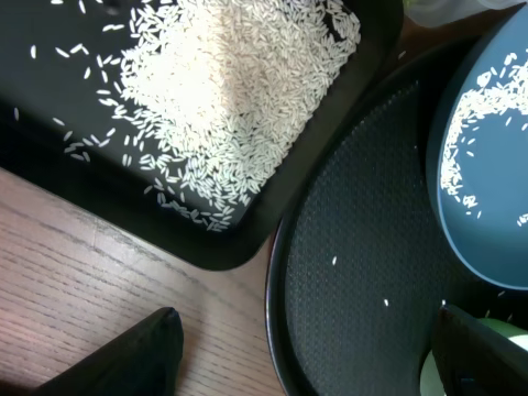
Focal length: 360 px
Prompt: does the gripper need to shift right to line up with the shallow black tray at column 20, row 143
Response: no

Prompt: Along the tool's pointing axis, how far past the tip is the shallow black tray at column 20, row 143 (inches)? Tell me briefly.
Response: Something like 4.5 inches.

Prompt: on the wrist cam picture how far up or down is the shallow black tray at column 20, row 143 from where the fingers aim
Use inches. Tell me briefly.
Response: Estimate: 0.6 inches up.

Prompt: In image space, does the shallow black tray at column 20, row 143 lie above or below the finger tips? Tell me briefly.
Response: In the photo, the shallow black tray at column 20, row 143 is above the finger tips.

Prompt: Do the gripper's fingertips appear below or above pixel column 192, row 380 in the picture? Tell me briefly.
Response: In the picture, the gripper's fingertips are above pixel column 192, row 380.

